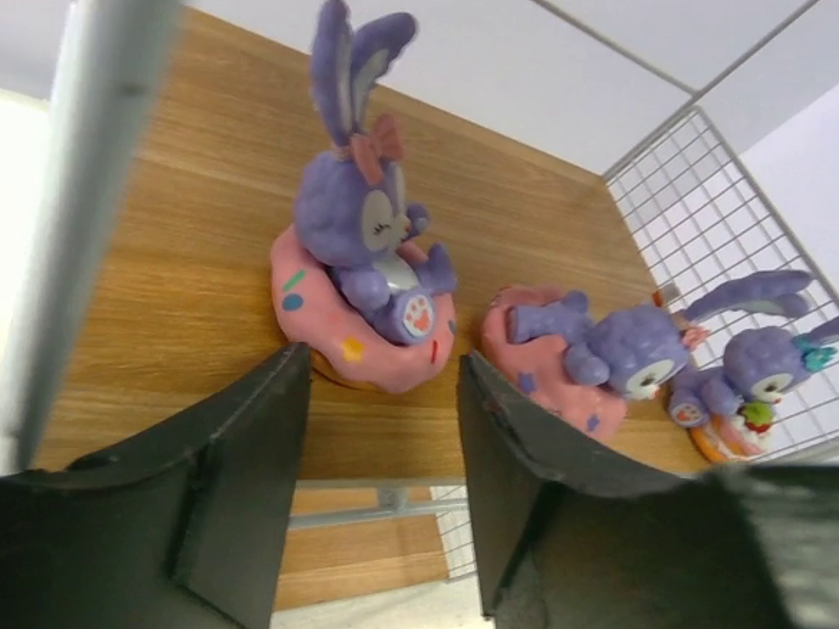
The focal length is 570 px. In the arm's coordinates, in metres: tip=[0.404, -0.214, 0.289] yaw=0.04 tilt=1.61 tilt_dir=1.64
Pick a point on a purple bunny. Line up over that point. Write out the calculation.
Purple bunny: at (354, 216)
Going straight down, the gripper lands at: (381, 359)
Offset right in the image: about -0.024 m
Offset up in the image: about 0.017 m
Image right, in the arm's axes = (cos(yaw), sin(yaw)) = (cos(0.04), sin(0.04)) = (0.999, 0.040)
Image up, in the arm's axes = (-sin(yaw), cos(yaw)) = (-0.040, 0.999)
Move = offset right * image right + offset up * image up = -0.024 * (0.999, 0.040) + 0.017 * (-0.040, 0.999) = (-0.025, 0.016) m
Target = tip + move = (0.404, -0.214) + (-0.025, 0.016) = (0.379, -0.198) m
Distance to move = sqrt((-0.025)^2 + 0.016^2) = 0.030 m
Lined up before the move (within 0.02 m)? 0.030 >= 0.02, so no
